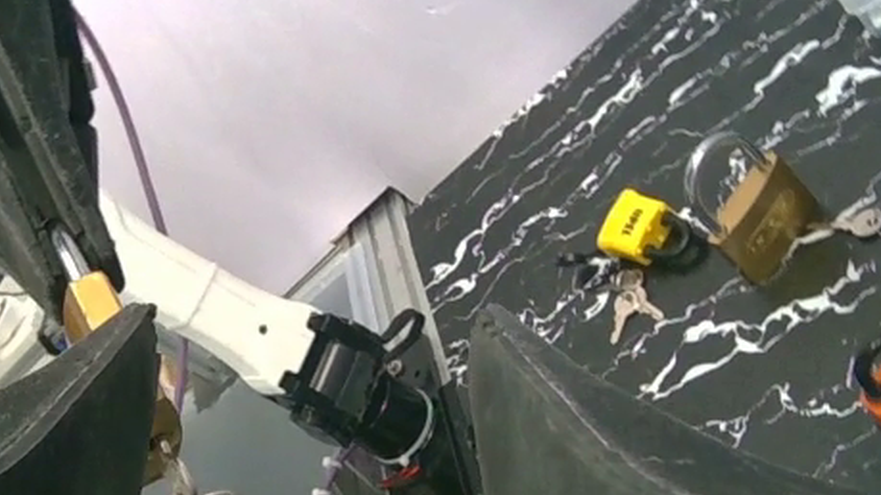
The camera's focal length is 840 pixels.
how far left-right is the brass padlock near [766, 212] relative to the hand
Tell me briefly.
Answer: Something like 28 cm to the right.
How much approach distance remains between the fingertips and the brass padlock near [766, 212]? Tell me briefly.
Answer: 23 cm ahead.
